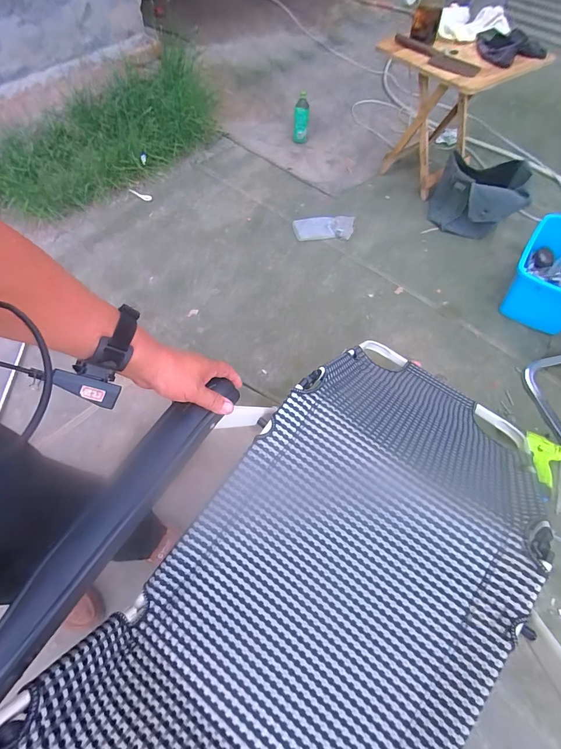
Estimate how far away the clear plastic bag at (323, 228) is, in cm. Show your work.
Endpoints: (293, 229), (353, 228)
Actual size: about 26.2 cm
Apparent size = sqrt((353 - 293)^2 + (229 - 228)^2) = 60 px
Focal length: about 350 px
Depth = focal length * actual size / apparent size = 350 * 26.2 / 60 = 152.8 cm
